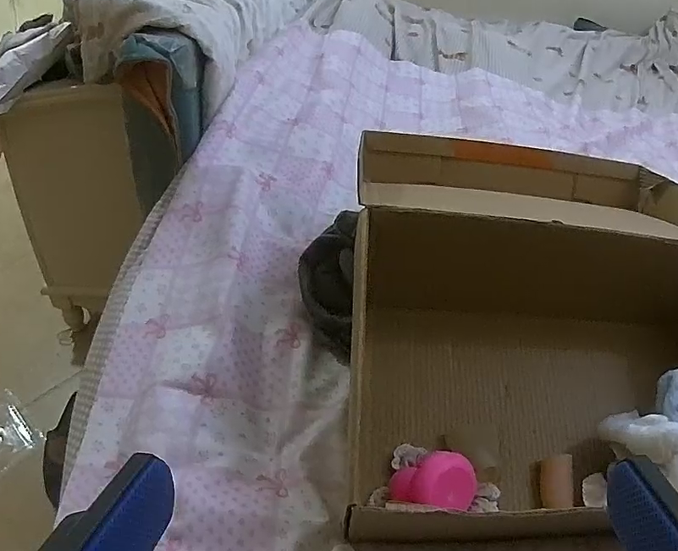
For point (166, 323) and point (573, 13), which is farther from the camera?
point (573, 13)

For point (380, 363) and point (52, 170), which is farther from the camera?
point (52, 170)

For point (672, 516) and point (86, 436), which is farther from the camera?
point (86, 436)

From where this photo was taken, how far away is point (546, 526) (cm)? Just the number.
23.5

